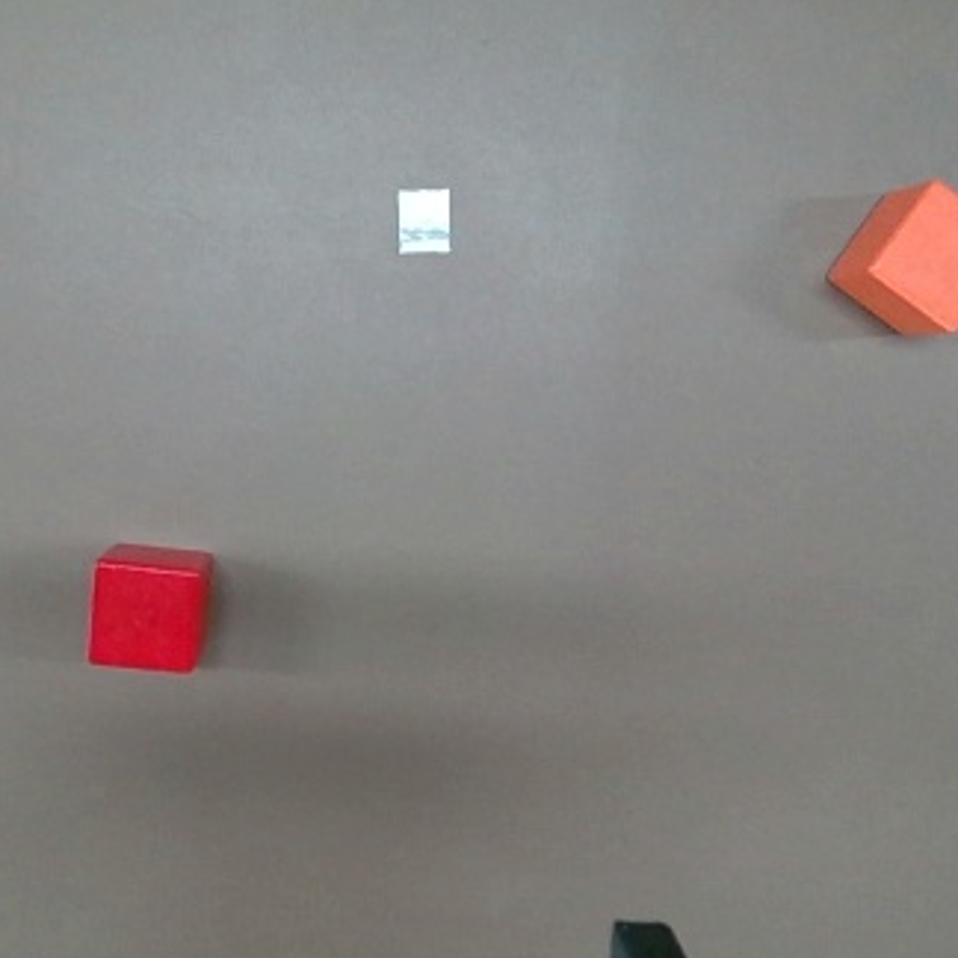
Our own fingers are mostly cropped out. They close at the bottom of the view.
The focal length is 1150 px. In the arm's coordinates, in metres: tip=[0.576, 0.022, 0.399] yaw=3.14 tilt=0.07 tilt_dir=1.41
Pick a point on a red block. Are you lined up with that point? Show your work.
Red block: pixel (152, 589)
Going straight down, the gripper lands at: (338, 511)
Gap right in the picture ≈ -0.084 m
Gap up in the picture ≈ -0.027 m
Picture right, in the arm's axes = (cos(yaw), sin(yaw)) = (cos(3.14), sin(3.14)) = (-1.000, 0.002)
Picture up, in the arm's axes = (-sin(yaw), cos(yaw)) = (-0.002, -1.000)
Move = gap right × picture right + gap up × picture up = -0.084 × (-1.000, 0.002) + (-0.027) × (-0.002, -1.000) = (0.084, 0.027) m
Goal = tip + move = (0.576, 0.022) + (0.084, 0.027) = (0.660, 0.049) m
Length of the move = √(0.084² + 0.027²) = 0.088 m
Lined up (within 0.02 m)? 0.088 ≥ 0.02, so no
